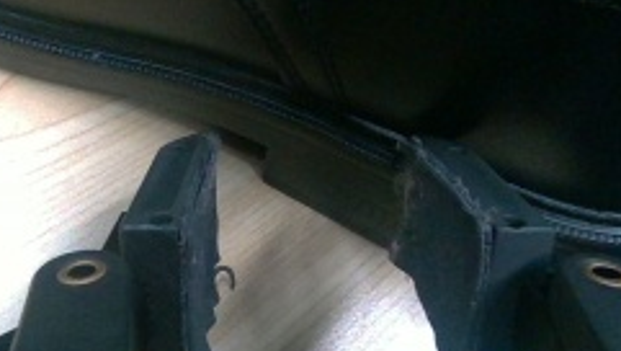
Q: Is the point at x=112, y=202 or is the point at x=477, y=313 the farther one from the camera? Return JSON.
A: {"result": "point at x=112, y=202"}
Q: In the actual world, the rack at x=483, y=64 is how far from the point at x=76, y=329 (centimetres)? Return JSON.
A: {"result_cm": null}
